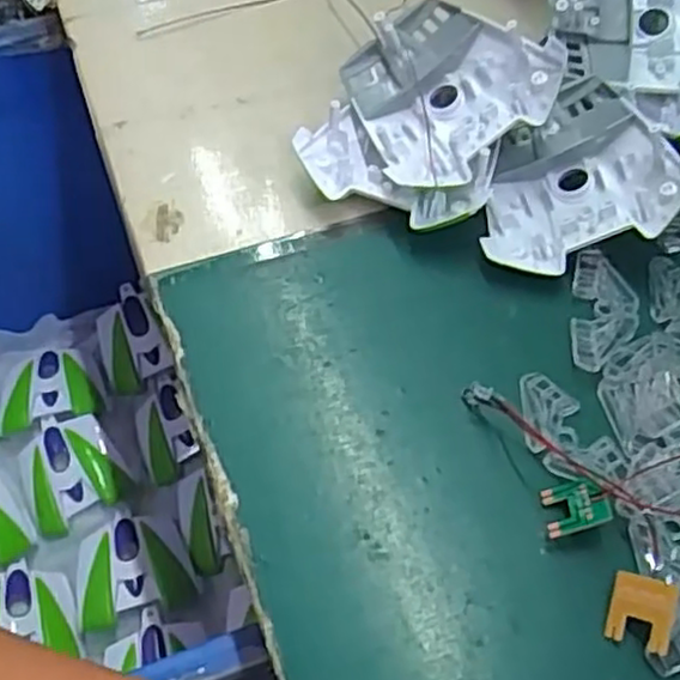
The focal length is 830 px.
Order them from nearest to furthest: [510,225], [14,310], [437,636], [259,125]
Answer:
1. [437,636]
2. [510,225]
3. [259,125]
4. [14,310]

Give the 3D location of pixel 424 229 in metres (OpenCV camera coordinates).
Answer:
(0.042, -0.055, 0.411)

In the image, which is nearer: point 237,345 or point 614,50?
point 237,345

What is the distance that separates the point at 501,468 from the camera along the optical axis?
35.5cm

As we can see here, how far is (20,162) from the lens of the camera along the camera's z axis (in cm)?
68.2

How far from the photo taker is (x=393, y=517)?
344 mm

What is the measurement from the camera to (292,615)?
32.1 cm

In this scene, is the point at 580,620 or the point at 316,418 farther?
the point at 316,418

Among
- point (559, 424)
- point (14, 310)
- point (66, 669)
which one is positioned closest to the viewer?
point (66, 669)

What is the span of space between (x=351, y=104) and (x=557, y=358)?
181mm

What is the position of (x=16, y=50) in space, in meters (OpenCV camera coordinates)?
(-0.232, -0.207, 0.605)

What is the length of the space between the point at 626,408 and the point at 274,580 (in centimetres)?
16.9

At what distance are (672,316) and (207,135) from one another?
0.866ft

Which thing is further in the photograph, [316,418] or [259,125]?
[259,125]

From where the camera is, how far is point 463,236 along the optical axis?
40.9 centimetres

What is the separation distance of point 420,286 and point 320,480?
11.2 centimetres

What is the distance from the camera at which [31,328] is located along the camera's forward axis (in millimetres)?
823

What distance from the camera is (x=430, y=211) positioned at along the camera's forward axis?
417 mm

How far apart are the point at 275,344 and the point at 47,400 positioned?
1.506ft

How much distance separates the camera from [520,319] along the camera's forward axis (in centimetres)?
39.7

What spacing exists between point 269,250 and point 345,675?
0.21 meters

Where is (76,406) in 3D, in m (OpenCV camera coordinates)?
(-0.246, 0.062, 0.784)

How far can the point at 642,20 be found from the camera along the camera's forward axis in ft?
1.49
